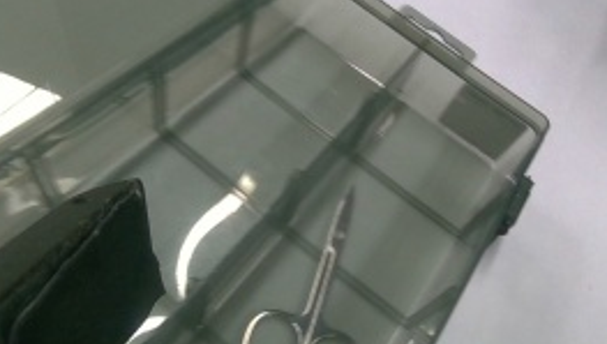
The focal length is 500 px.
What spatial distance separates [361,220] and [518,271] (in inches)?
2.94

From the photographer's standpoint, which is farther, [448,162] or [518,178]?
[448,162]

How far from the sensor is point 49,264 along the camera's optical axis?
6.3 cm

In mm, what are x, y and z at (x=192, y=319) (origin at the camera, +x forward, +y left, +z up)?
(173, 37, -50)

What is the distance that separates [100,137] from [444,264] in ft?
0.470

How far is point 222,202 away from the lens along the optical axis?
19.9 cm

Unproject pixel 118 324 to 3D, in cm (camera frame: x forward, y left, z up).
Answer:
(7.7, 2.7, -2.3)

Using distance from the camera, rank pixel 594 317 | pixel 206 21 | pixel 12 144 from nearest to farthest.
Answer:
pixel 12 144 → pixel 206 21 → pixel 594 317

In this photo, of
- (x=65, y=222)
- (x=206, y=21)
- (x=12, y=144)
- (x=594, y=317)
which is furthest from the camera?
(x=594, y=317)

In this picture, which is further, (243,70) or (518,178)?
(243,70)

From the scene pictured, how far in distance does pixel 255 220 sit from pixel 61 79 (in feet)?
0.323

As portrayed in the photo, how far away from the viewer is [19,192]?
0.584 ft

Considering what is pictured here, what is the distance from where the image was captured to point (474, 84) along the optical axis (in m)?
0.215

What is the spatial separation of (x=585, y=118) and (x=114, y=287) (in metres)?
0.279

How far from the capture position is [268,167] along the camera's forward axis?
0.211 m

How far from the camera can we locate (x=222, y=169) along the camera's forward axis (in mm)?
206

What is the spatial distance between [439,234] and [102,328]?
16.5 cm

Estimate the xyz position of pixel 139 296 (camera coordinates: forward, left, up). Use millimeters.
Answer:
(81, 26, -20)

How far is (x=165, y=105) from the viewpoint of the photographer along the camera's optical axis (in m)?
0.200

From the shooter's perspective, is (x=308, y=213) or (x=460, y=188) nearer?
(x=308, y=213)

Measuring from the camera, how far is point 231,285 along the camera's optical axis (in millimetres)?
183

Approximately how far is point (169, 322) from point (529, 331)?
5.59 inches

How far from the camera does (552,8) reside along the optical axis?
0.321 meters
